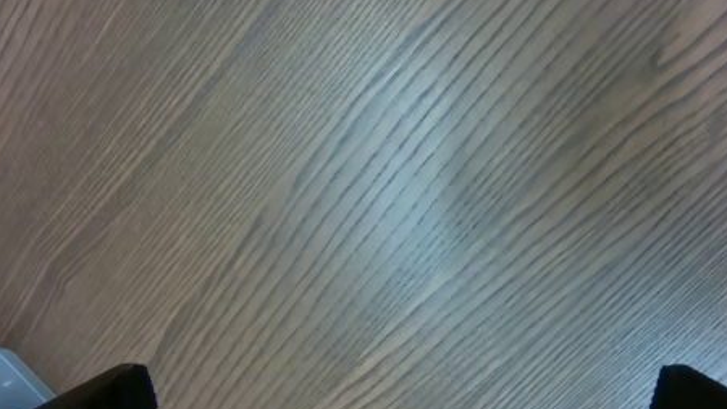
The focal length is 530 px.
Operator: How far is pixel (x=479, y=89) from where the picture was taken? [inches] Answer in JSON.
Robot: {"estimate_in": 12.7}
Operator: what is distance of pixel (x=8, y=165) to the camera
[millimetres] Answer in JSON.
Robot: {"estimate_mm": 415}
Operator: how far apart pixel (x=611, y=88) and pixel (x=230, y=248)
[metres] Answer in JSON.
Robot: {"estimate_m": 0.273}
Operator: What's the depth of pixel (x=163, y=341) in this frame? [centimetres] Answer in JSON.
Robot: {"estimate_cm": 40.6}
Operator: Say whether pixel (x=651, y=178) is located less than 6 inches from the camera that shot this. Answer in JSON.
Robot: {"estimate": false}
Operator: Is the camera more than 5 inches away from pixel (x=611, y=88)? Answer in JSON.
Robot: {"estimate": true}
